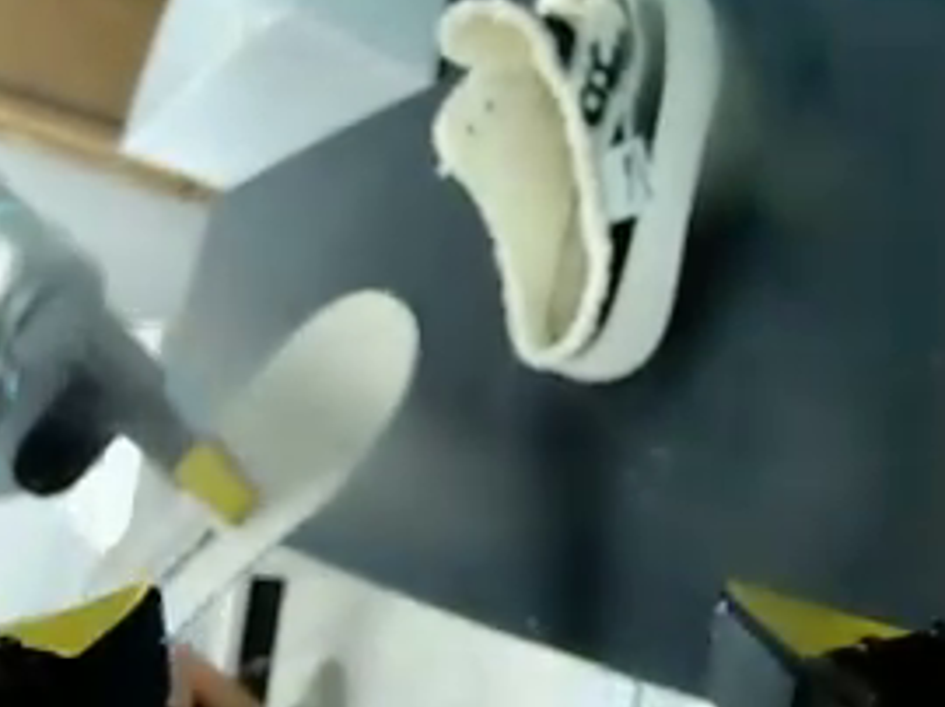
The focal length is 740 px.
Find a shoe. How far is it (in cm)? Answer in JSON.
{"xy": [575, 120], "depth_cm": 31.2}
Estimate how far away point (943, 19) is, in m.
0.28
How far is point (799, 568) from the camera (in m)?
0.28
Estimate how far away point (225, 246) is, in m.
0.81
